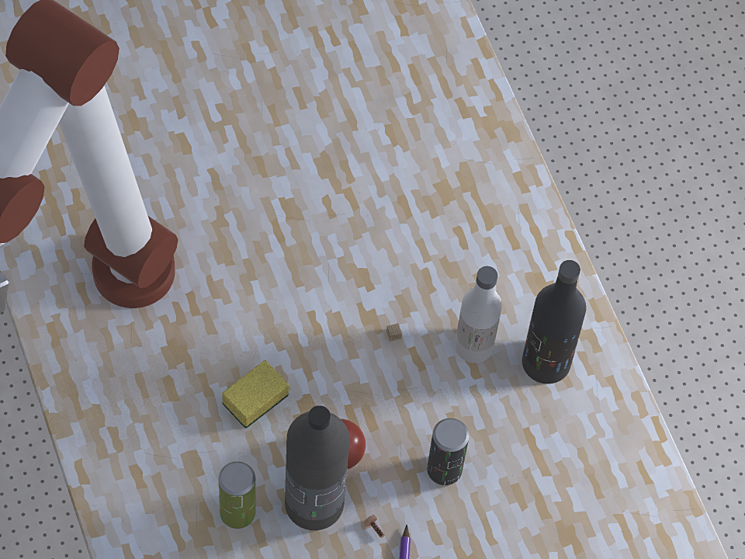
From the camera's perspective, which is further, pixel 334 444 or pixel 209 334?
pixel 209 334

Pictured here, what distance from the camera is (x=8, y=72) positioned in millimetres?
3763

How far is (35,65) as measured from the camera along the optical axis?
2.893 metres

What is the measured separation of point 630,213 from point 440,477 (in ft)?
4.678

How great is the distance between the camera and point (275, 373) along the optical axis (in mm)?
3489

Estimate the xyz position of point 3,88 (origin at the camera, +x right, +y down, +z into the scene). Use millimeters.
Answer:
(-597, -308, 3748)

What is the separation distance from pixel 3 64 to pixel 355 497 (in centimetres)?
94.3

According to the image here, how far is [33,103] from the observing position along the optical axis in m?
2.913

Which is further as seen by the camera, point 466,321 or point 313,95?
point 313,95

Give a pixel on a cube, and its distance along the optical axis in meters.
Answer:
(394, 332), 3.552 meters

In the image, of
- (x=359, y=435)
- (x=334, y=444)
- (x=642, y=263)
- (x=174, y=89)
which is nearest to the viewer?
(x=334, y=444)

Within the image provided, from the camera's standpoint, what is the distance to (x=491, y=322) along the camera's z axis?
135.50 inches

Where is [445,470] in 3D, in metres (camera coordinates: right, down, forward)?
(0.108, 0.280, 3.402)

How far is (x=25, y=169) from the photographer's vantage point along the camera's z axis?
9.715 feet

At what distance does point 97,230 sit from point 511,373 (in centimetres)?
66.7

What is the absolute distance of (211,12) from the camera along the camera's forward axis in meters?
3.836

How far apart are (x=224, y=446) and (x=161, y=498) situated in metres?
0.125

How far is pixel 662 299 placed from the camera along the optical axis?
4.632 meters
